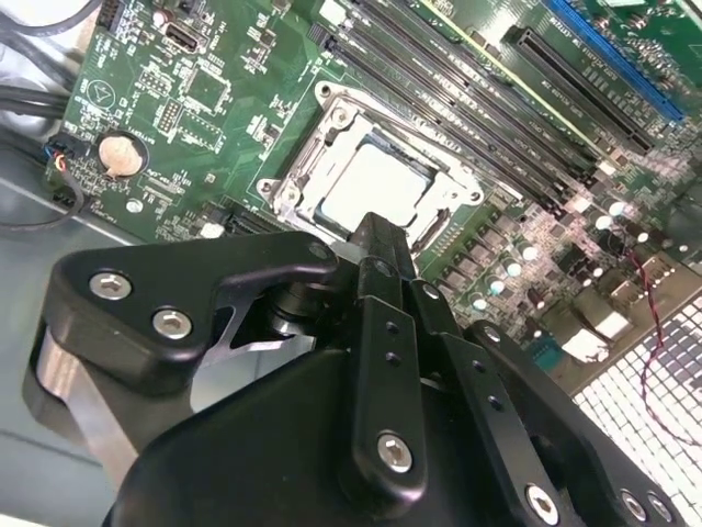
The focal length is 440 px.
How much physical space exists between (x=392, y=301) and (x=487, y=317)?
183mm

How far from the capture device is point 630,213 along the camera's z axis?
240 millimetres

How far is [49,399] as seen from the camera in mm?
75

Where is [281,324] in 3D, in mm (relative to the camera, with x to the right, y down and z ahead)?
(-17, 16, 108)

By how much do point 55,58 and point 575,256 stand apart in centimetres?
29.0

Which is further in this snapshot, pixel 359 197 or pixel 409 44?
pixel 359 197

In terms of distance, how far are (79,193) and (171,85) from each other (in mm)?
69

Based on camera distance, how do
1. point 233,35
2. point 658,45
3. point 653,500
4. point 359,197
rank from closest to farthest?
1. point 653,500
2. point 658,45
3. point 233,35
4. point 359,197

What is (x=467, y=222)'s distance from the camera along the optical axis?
241 mm

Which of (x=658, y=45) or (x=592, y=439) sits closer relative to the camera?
(x=592, y=439)

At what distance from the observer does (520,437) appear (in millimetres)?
77

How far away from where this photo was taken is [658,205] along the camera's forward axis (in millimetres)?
240

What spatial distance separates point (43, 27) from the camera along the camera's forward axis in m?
0.200

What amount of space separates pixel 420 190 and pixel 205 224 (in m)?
0.110

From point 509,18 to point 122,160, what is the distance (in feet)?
0.632

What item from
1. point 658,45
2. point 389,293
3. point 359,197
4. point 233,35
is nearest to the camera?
point 389,293

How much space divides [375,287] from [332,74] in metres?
0.131

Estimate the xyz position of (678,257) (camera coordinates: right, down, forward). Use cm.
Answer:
(18.4, -0.2, 24.0)

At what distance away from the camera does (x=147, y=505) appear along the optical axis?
4.9cm

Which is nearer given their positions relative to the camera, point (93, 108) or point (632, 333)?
point (93, 108)

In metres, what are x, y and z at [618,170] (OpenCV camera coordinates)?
(0.143, -0.048, 0.229)

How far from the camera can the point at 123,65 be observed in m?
0.196

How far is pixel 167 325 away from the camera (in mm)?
69
